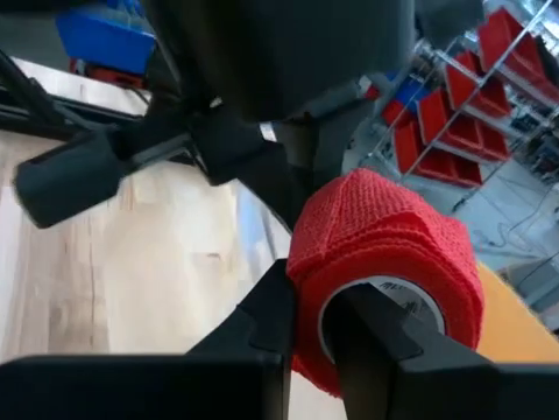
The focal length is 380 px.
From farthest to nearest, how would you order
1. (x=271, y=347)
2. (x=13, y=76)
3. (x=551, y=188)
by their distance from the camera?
(x=551, y=188), (x=13, y=76), (x=271, y=347)

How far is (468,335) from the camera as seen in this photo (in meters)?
0.088

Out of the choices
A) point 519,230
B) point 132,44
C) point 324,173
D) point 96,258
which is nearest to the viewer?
point 324,173

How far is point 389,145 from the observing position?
335.5 cm

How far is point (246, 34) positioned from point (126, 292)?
12.92 inches

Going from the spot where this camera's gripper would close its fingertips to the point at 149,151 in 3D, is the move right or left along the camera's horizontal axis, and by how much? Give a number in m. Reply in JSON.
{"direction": "left", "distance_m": 0.059}

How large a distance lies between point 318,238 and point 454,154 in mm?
3492

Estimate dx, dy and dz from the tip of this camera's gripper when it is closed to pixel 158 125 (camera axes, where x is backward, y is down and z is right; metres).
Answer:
(-0.030, -0.050, -0.054)

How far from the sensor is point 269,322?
0.222ft

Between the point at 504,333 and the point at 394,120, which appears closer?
the point at 504,333

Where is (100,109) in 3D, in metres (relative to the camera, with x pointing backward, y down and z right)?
(-0.518, -0.140, -0.248)

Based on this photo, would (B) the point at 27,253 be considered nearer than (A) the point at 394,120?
Yes

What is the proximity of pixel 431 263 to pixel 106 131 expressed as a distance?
10.5cm

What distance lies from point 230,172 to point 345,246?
2.40 inches

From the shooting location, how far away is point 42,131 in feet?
1.443

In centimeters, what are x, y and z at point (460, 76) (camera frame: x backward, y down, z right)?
(-273.2, -96.8, 131.3)

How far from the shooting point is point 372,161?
333.1 centimetres

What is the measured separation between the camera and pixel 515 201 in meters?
4.554

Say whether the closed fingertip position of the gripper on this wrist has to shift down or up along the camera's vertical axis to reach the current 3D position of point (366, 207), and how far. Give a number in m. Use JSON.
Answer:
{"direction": "up", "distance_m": 0.020}

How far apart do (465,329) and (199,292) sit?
33.6 cm

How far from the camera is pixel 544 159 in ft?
15.177

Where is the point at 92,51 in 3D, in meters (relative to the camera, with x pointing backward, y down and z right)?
(-1.641, -0.694, -0.823)

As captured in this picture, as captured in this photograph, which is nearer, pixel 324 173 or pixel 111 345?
pixel 324 173

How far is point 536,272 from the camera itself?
3.017m

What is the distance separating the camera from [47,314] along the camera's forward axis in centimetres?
30.1

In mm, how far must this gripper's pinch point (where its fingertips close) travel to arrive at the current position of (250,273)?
349

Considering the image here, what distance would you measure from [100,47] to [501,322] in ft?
5.874
